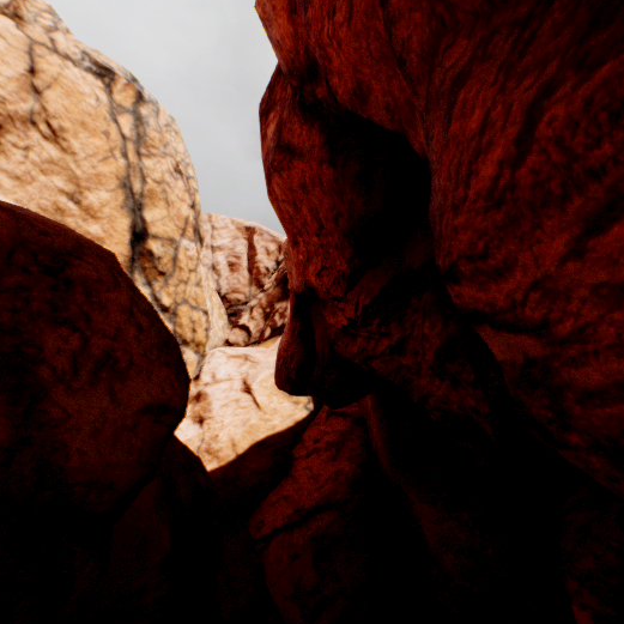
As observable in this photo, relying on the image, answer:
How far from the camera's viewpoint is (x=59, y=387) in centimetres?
404

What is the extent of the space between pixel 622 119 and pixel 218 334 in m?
33.4

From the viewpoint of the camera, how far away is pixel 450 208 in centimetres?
277

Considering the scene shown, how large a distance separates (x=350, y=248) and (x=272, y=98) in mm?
2516

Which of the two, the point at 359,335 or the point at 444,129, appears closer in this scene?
the point at 444,129

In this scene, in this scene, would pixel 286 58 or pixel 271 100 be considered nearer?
pixel 286 58

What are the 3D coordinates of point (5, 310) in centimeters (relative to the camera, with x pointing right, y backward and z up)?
(-289, -374, 0)

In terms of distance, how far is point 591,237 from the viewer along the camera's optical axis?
1.91 meters

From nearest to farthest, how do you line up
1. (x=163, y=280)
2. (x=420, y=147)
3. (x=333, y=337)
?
(x=420, y=147) → (x=333, y=337) → (x=163, y=280)

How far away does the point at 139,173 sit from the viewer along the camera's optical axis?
19.9m

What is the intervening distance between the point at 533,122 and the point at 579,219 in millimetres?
534

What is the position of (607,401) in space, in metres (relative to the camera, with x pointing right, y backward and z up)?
(1.57, -1.95, -0.48)

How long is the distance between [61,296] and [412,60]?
155 inches

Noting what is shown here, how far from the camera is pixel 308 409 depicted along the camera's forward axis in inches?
827

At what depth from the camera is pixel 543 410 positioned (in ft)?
7.95

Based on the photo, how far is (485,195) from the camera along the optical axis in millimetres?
2409

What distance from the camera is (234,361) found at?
73.1ft

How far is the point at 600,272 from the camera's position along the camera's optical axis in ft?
6.25

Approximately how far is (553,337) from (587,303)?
32 centimetres

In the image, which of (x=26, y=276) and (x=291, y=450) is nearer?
(x=26, y=276)

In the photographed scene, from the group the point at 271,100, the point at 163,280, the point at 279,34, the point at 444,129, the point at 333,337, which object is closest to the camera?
the point at 444,129

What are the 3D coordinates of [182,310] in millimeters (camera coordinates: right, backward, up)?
(-7165, -21628, -2)

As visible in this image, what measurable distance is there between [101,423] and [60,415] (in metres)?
0.41
